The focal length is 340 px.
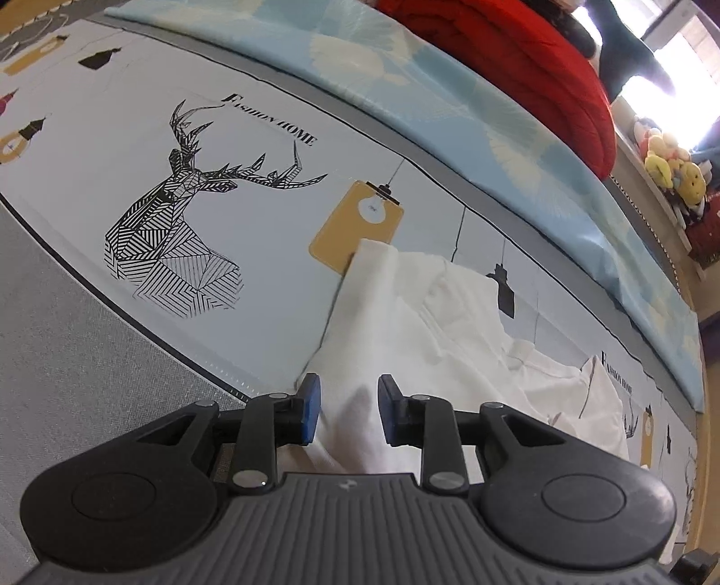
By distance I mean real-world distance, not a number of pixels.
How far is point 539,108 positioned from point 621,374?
482 millimetres

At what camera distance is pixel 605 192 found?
20.20 inches

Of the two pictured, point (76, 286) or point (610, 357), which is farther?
point (610, 357)

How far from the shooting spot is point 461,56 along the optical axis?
453 mm

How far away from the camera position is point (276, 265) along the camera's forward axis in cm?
25.7

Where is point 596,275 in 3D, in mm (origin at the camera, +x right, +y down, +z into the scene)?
(422, -46, 465)

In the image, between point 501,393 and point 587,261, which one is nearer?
point 501,393

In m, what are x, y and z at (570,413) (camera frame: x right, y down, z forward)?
(0.262, 0.133, 0.322)

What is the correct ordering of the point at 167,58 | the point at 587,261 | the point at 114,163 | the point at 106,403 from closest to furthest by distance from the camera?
1. the point at 106,403
2. the point at 114,163
3. the point at 167,58
4. the point at 587,261

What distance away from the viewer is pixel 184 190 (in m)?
0.25

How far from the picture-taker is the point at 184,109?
0.29 m

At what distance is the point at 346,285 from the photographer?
26.8cm

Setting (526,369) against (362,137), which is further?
(362,137)

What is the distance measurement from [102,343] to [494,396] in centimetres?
30.4

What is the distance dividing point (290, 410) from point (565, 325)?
415 mm

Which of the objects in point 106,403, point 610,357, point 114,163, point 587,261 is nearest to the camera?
point 106,403

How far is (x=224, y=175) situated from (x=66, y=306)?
17.5 cm

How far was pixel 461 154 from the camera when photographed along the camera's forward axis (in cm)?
42.0

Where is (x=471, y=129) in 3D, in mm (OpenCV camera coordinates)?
(182, -260, 436)

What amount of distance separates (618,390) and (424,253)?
1.345 feet

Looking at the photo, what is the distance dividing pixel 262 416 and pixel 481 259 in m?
0.33

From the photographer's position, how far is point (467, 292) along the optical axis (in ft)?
0.98

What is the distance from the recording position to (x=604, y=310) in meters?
0.45
